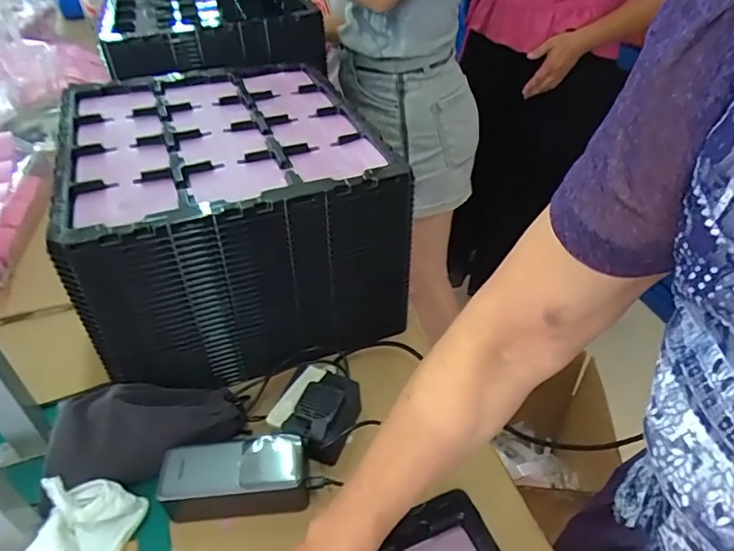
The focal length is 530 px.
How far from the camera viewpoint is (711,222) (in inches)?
8.93

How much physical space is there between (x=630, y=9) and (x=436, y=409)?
3.199 feet

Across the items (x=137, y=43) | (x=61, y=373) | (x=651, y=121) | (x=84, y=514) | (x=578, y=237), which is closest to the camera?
(x=651, y=121)

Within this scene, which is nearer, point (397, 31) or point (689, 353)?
point (689, 353)

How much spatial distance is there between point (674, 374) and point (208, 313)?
1.396 feet

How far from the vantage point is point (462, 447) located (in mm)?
410

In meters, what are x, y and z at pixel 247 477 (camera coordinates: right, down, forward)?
(-0.107, 0.181, 0.474)

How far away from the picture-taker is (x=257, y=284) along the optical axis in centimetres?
54.6

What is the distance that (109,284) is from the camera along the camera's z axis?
0.48 metres

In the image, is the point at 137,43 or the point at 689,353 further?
the point at 137,43

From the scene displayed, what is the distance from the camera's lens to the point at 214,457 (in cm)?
49.3

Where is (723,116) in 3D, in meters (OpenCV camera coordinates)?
(0.148, -0.066, 0.220)

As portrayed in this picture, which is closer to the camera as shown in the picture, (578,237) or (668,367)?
(668,367)

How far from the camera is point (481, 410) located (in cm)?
40.5

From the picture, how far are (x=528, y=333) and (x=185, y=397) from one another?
0.36 m

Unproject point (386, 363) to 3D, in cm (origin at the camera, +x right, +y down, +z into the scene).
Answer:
(2.3, 10.3, 62.1)

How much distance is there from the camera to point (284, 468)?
47.7 centimetres

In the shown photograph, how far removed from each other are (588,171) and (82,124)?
579 mm

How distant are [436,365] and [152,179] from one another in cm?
34.2

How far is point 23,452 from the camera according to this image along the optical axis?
0.54 meters

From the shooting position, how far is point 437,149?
952 millimetres

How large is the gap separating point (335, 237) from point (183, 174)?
0.17 metres

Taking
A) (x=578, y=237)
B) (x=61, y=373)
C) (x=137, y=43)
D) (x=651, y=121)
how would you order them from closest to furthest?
(x=651, y=121) → (x=578, y=237) → (x=61, y=373) → (x=137, y=43)
